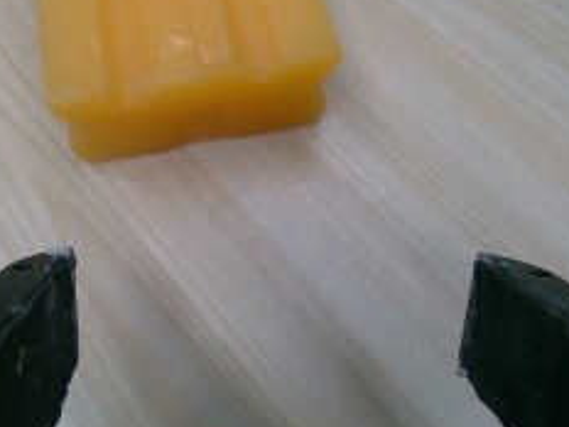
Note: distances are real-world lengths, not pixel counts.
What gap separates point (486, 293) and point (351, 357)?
0.157 feet

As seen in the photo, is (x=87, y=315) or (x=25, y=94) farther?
(x=25, y=94)

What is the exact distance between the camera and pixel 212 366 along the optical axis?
12.6cm

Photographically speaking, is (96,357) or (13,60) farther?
(13,60)

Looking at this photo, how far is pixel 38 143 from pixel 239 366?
0.085m

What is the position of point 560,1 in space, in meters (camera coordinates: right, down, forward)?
(0.083, -0.065, 0.178)

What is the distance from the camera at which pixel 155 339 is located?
0.419 ft

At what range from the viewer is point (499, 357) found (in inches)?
3.46

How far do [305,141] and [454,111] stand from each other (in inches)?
1.72

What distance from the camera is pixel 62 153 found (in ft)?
0.479

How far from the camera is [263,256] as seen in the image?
0.138 metres

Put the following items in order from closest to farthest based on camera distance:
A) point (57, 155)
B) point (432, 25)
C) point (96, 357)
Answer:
1. point (96, 357)
2. point (57, 155)
3. point (432, 25)

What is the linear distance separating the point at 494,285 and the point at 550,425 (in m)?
0.022

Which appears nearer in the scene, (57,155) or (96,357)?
(96,357)

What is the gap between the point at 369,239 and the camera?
14.2 centimetres

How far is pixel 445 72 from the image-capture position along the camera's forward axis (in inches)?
6.49

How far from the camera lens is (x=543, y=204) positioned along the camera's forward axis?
15.0 cm

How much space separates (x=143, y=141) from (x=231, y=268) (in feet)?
0.135

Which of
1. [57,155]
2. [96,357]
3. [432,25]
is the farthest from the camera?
[432,25]

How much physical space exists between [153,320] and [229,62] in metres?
0.065

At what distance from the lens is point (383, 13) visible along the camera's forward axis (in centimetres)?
17.2

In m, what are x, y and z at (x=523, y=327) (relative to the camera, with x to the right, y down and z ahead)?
(0.035, 0.017, 0.083)

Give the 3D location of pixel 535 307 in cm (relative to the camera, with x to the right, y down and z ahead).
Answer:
(3.5, 1.4, 8.0)
